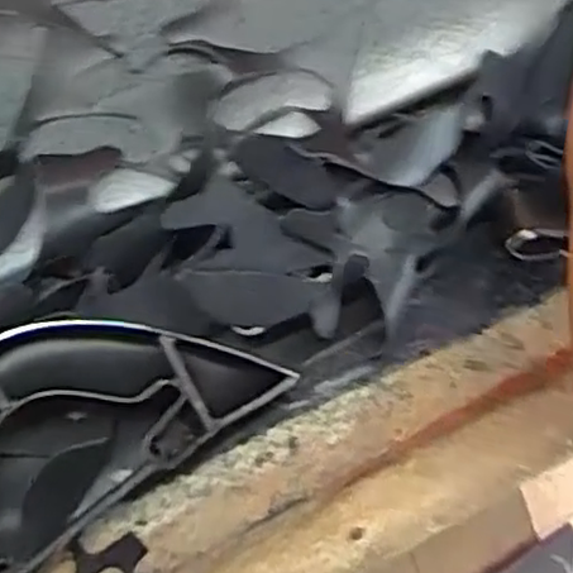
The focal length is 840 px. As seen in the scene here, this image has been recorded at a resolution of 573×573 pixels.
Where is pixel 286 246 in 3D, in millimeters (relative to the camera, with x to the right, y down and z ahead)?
(0, -24, 491)

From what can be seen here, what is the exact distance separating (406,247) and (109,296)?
0.592 ft

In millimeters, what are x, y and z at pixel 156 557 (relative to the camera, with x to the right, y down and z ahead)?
(-74, 151, 485)

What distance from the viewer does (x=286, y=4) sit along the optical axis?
0.51 meters

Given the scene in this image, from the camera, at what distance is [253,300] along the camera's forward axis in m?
0.49

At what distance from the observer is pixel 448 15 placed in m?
0.53

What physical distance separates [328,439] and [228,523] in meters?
0.07

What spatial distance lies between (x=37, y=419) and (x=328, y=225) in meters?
0.21

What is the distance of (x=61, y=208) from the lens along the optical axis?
0.46m

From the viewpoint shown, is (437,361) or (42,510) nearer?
(42,510)

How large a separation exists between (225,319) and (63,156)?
5.22 inches

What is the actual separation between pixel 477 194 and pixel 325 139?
3.72 inches

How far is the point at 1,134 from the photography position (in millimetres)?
474

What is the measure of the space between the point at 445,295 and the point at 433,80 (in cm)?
13.3

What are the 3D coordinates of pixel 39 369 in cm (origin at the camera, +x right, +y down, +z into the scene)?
(-13.8, 4.7, 46.3)

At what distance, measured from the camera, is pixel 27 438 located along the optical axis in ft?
1.58

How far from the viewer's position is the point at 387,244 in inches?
19.91

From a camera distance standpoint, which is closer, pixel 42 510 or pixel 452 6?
pixel 42 510

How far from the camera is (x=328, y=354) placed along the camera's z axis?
51.0 centimetres

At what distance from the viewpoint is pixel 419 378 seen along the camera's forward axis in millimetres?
528
